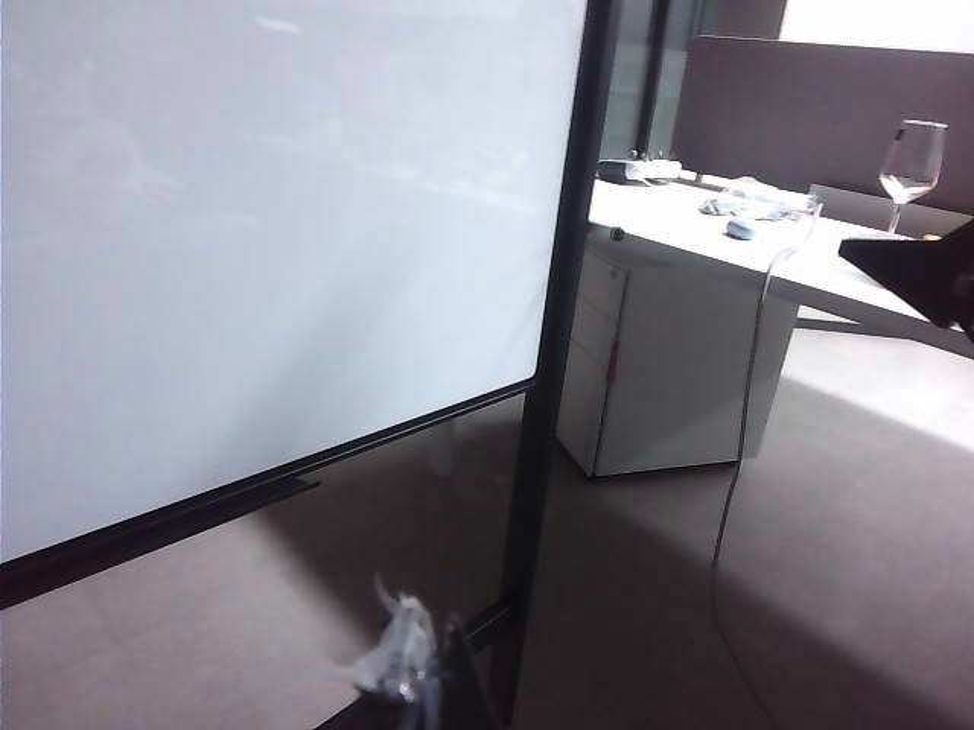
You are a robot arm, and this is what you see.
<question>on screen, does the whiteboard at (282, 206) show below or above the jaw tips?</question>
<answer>above</answer>
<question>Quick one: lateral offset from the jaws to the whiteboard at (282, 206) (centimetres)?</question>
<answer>15 centimetres to the left</answer>
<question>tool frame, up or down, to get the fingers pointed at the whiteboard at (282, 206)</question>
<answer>down</answer>
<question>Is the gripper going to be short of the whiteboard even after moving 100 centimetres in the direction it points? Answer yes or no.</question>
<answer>no</answer>
